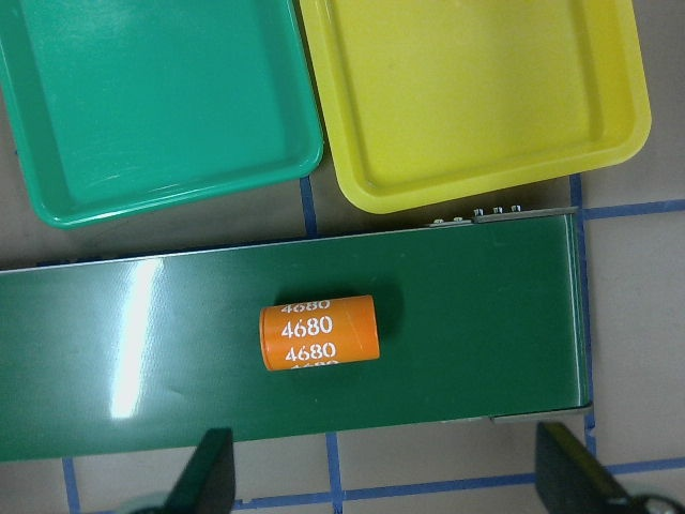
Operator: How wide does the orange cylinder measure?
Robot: Approx. 4.5cm
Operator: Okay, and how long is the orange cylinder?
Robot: Approx. 8.1cm
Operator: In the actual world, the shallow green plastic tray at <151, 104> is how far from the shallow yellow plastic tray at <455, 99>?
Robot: Approx. 26.4cm
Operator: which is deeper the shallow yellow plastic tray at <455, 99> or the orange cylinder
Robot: The shallow yellow plastic tray
